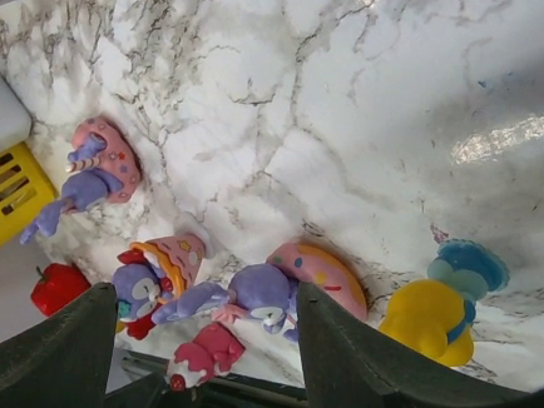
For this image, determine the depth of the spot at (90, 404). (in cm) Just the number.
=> 11.1
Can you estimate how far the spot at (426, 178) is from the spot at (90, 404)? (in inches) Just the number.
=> 5.4
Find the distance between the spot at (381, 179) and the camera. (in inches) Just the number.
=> 8.0
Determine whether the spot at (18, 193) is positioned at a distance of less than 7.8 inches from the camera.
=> Nope
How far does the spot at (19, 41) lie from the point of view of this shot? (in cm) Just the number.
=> 37.0
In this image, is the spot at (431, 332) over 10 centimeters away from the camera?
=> Yep
